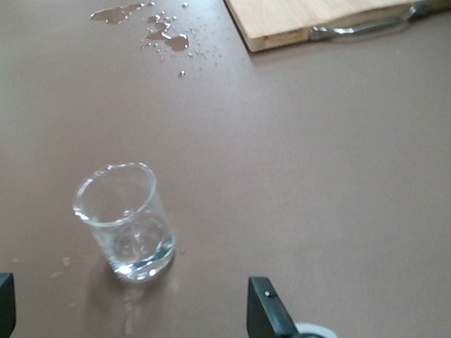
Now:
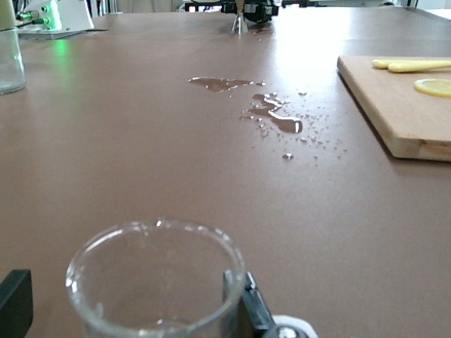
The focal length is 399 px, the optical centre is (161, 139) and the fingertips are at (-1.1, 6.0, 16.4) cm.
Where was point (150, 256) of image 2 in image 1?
[109, 184]
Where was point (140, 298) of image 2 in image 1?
[112, 206]
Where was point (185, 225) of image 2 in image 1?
[121, 164]
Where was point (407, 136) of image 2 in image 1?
[255, 35]
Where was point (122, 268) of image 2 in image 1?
[96, 195]
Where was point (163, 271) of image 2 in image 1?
[119, 189]
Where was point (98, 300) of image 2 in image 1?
[91, 215]
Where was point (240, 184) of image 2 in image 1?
[153, 109]
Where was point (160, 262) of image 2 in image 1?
[115, 185]
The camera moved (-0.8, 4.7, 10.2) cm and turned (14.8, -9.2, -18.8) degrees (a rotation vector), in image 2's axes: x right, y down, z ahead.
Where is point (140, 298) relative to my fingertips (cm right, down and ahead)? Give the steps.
Same point in image 1: (112, 206)
Lens distortion: small
Corrected for the turn = (112, 206) rotated by (-14.8, 9.2, 18.8) degrees = (136, 306)
Disparity in y = 306 - 298 = 8 px, too small to triangulate
Depth ≈ 15.9 cm
Right of the camera = (x - centre x) * depth / focal length = (140 - 161) * 15.9 / 399 = -0.8 cm
Down from the camera = (y - centre y) * depth / focal length = (298 - 139) * 15.9 / 399 = 6.3 cm
From the fingertips = (right, down, depth) - fingertips = (-0.8, 6.3, 15.9) - (-1.1, 6.0, 16.4) = (0.3, 0.3, -0.5) cm
Between the fingers? yes
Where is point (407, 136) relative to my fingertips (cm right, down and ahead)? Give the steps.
Same point in image 1: (255, 35)
Lens distortion: small
Corrected for the turn = (255, 35) rotated by (-14.8, 9.2, 18.8) degrees = (335, 183)
Disparity in x = 335 - 407 = -72 px
Pixels from centre = 335 - 161 = 174 px
Depth = (focal length * move right - pixels from centre * move ahead) / disparity = (399 * (-0.8) - 174 * 10.2) / (-72) = (-319.2 - 1774.8) / (-72) = -2094 / (-72) = 29.1 cm
Right of the camera ≈ 18.2 cm
Down from the camera ≈ -0.2 cm
From the fingertips = (right, down, depth) - fingertips = (18.2, -0.2, 29.1) - (-1.1, 6.0, 16.4) = (19.3, -6.2, 12.7) cm
Between the fingers? no
